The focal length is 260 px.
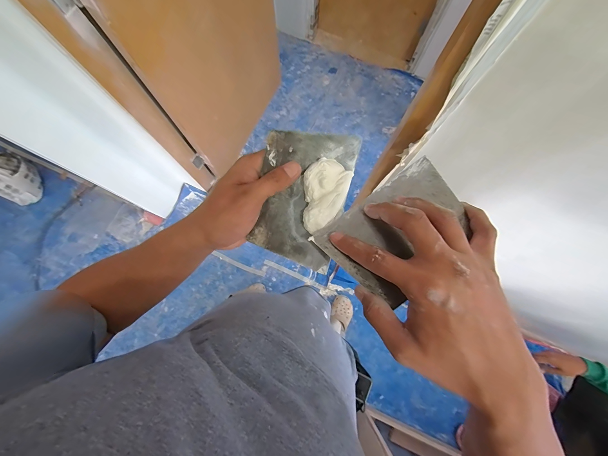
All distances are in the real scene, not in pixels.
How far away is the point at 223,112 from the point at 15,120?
850 mm

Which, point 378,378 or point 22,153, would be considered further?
point 22,153

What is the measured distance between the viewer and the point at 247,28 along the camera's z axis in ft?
3.874

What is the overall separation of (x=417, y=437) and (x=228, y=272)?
48.69 inches

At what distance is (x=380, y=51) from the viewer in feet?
5.805

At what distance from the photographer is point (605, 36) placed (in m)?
0.215

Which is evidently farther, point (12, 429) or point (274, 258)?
point (274, 258)

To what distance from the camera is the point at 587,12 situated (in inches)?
8.20

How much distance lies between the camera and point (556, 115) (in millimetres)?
289

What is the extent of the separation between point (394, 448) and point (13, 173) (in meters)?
2.392

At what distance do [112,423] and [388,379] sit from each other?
4.635 feet

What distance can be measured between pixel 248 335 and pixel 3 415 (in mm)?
207

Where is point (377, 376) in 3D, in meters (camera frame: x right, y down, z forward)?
(0.378, 0.769, 1.332)

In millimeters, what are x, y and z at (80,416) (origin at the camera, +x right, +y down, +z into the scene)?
(-157, 133, 182)

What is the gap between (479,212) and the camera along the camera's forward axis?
9.35 inches

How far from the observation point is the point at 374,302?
22.1cm

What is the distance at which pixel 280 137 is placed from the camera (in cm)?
25.8

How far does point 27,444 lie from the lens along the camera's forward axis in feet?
0.529

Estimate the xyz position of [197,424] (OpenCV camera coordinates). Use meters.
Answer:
(-0.088, 0.162, 0.212)

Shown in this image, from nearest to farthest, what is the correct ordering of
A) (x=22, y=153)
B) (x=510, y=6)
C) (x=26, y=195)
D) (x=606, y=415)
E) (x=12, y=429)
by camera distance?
(x=12, y=429) → (x=510, y=6) → (x=606, y=415) → (x=26, y=195) → (x=22, y=153)

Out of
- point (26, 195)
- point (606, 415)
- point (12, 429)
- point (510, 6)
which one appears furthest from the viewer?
point (26, 195)

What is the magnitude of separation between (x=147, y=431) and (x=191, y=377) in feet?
0.184

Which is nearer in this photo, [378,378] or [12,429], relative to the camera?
[12,429]
